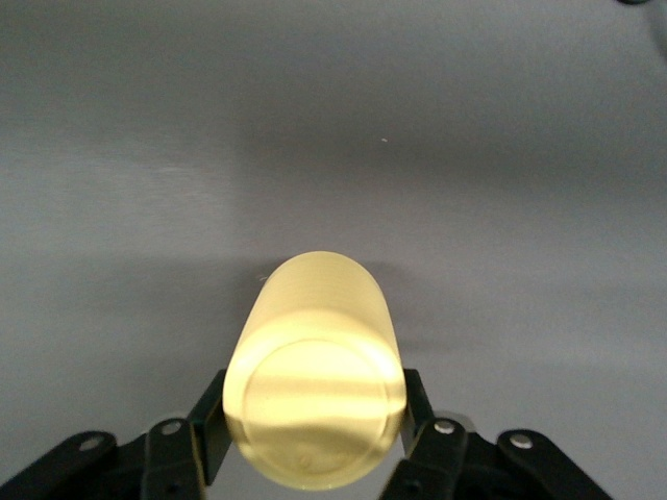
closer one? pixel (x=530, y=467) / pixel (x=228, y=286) pixel (x=530, y=467)
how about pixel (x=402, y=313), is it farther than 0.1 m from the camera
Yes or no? Yes
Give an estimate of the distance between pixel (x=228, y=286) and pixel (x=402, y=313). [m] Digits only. 0.103
